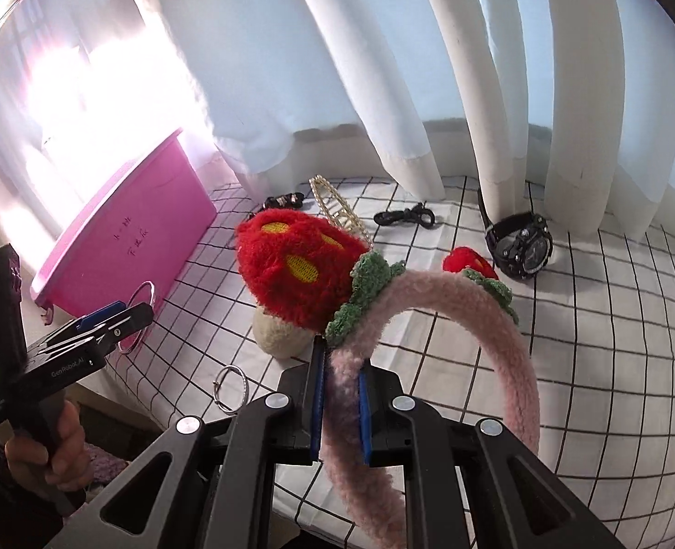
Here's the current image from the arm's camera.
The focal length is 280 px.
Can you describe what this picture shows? A gripper holds a fuzzy pink headband with red plush decorations over a white cloth with black grid lines, with a pink bin, a black watch and other small items around it and white curtains behind.
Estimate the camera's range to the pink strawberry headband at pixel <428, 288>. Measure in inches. 4.8
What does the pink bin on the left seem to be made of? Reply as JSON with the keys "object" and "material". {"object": "pink bin", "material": "plastic"}
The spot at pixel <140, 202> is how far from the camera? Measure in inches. 12.9
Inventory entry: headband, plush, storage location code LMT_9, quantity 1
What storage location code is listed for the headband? LMT_9
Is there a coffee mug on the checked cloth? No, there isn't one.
